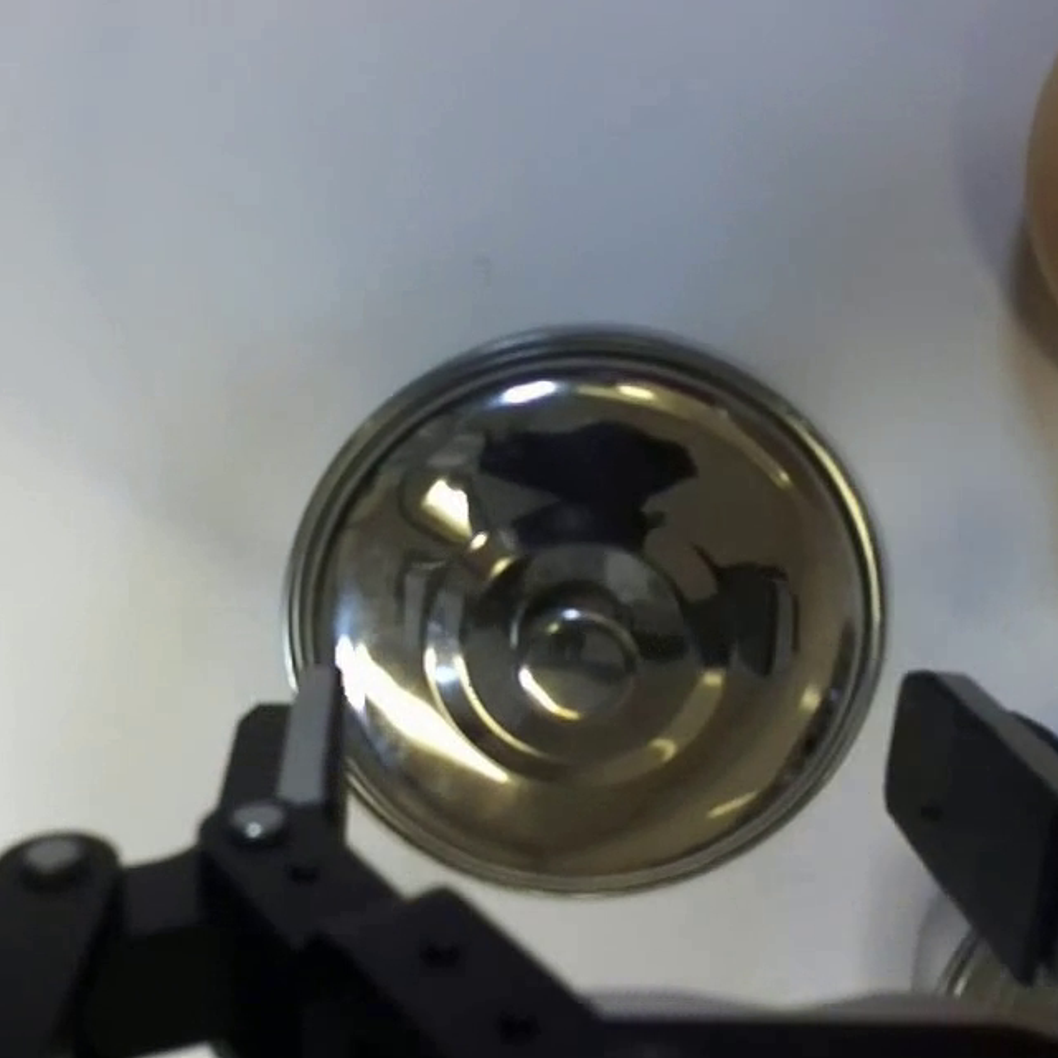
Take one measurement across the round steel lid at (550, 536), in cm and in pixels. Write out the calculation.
True span ~ 9.2 cm
Edge pixels: (456, 360), (722, 856)
Span in pixels = sqrt((722 - 456)**2 + (856 - 360)**2) = 563 px
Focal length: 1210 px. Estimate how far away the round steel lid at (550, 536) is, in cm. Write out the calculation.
Distance = focal length * true span / span in pixels = 1210 * 9.2 / 563 = 19.8 cm
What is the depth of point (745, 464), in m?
0.183
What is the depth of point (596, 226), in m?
0.177
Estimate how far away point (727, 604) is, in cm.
18.8
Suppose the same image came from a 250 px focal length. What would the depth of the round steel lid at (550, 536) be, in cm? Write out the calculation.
Distance = focal length * true span / span in pixels = 250 * 9.2 / 563 = 4.1 cm
